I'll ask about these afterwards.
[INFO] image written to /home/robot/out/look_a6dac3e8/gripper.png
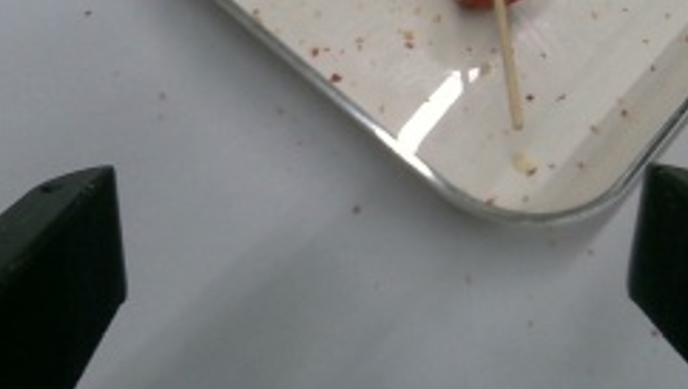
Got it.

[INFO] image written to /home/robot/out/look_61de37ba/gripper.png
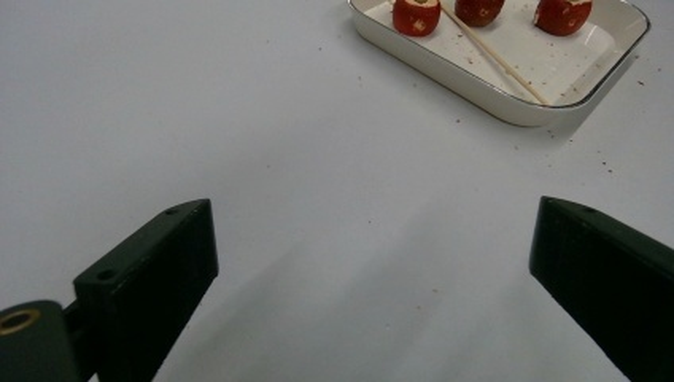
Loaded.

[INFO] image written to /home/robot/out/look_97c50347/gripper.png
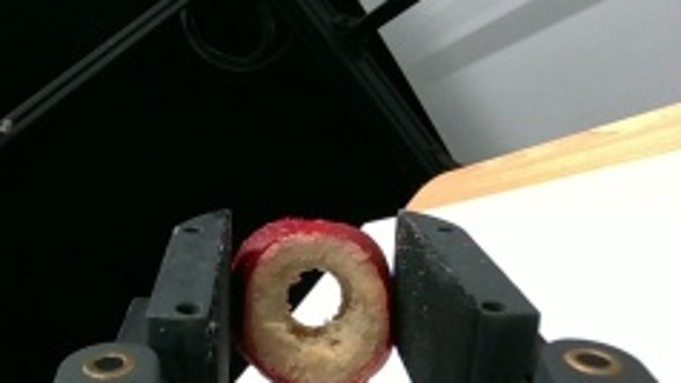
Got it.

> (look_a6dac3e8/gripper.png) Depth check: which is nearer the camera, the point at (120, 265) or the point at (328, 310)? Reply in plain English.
Between the point at (120, 265) and the point at (328, 310), the one more in the foreground is the point at (120, 265).
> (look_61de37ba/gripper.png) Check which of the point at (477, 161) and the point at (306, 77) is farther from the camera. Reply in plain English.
Between the point at (477, 161) and the point at (306, 77), the greater distance from the camera belongs to the point at (306, 77).
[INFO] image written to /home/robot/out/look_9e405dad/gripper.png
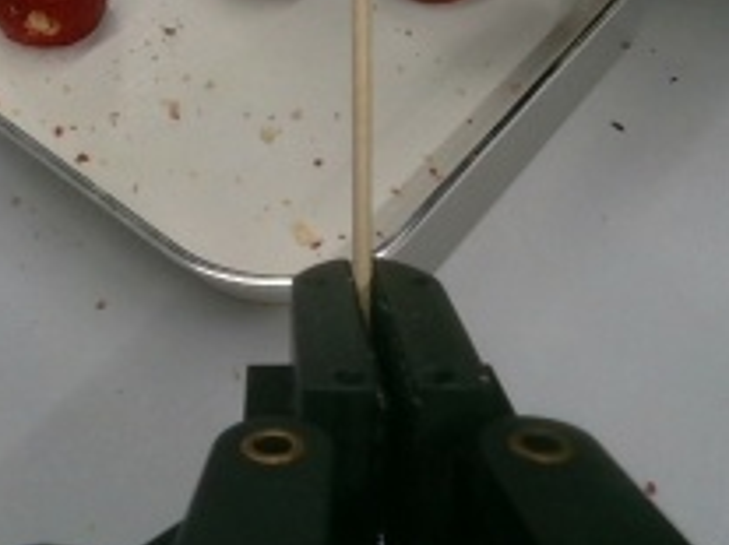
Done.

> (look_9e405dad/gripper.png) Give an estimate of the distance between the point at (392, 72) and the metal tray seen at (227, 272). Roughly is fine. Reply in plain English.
Between the point at (392, 72) and the metal tray seen at (227, 272), the distance is 3 inches.
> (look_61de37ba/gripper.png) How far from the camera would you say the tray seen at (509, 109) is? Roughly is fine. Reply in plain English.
The distance between the lens and the tray seen at (509, 109) is 7 inches.
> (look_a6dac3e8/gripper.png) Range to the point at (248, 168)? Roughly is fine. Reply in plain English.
The point at (248, 168) is at a depth of 6 inches.
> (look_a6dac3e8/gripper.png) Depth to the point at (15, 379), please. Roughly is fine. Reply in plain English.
Judging by eye, the point at (15, 379) is 3 inches from the camera.
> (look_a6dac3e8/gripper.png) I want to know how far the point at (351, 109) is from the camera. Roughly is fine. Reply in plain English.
The range from the camera to the point at (351, 109) is 6 inches.
